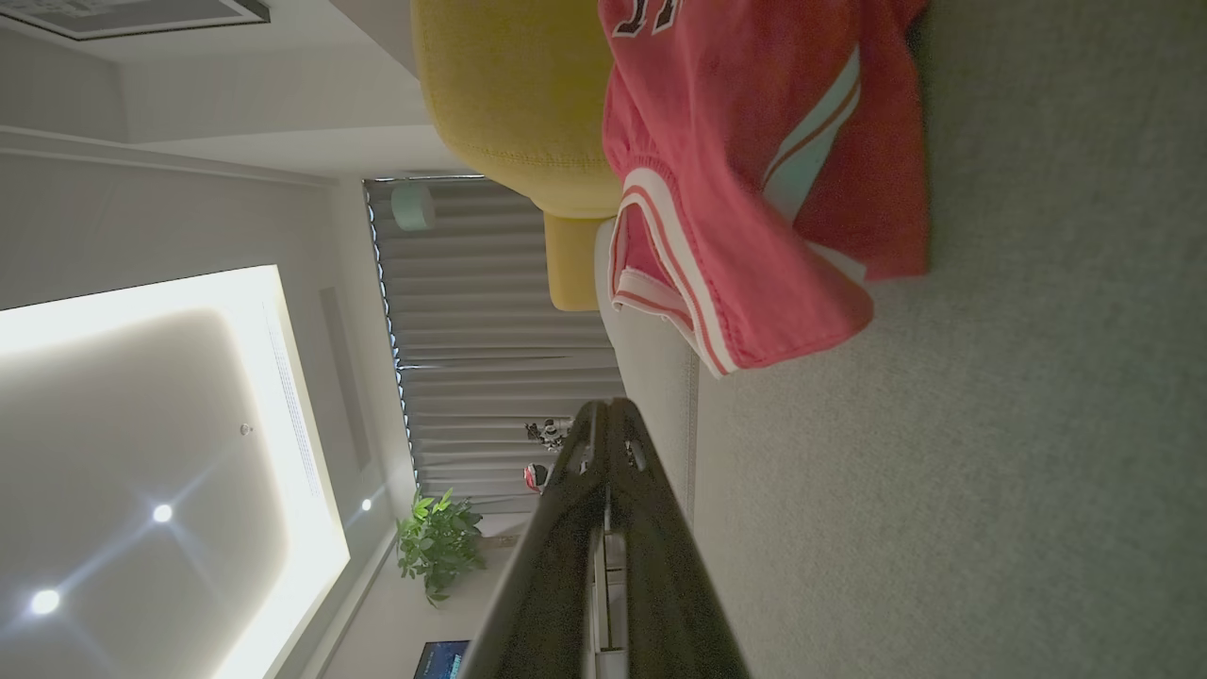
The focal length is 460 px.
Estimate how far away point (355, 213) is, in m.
3.57
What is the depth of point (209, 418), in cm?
227.3
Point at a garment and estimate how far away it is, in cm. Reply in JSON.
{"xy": [765, 111], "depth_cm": 13.0}
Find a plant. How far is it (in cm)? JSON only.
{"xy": [438, 534], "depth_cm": 364.2}
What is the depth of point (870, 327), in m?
0.18
